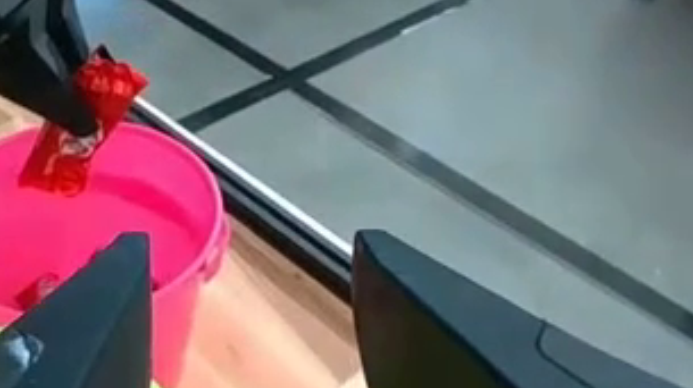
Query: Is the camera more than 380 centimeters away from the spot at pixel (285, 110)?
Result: no
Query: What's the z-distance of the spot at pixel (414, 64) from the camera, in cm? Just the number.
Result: 237.4
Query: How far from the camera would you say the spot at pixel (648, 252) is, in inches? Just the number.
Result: 73.7
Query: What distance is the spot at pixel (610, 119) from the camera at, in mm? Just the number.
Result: 2279
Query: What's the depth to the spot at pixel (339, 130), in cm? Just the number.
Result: 206.8
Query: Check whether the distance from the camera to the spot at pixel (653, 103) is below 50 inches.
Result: no
